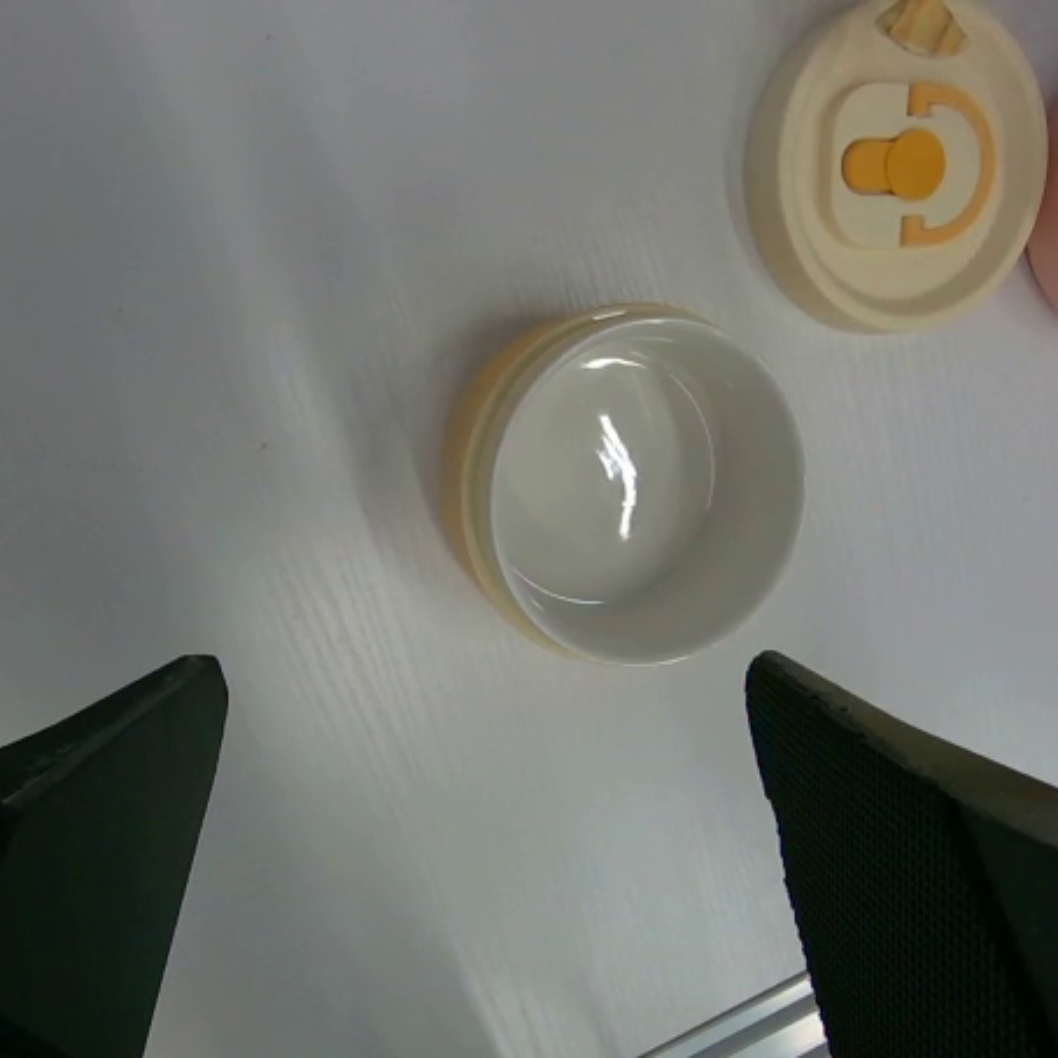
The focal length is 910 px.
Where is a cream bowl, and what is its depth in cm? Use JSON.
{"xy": [623, 476], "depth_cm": 32.2}
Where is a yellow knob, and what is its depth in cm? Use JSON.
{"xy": [907, 164], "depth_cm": 32.0}
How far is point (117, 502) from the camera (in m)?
0.29
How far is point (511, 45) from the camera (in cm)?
29.3
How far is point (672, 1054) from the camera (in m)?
0.40
